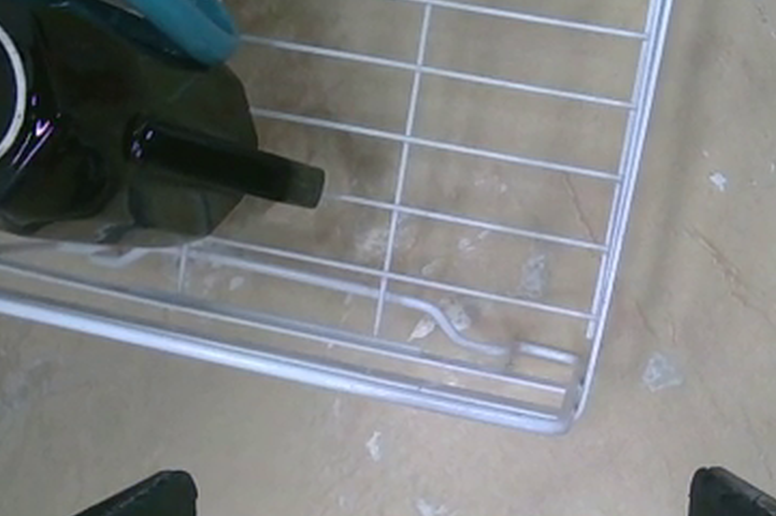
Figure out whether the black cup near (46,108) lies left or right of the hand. left
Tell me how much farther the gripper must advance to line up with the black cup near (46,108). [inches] around 4.7 inches
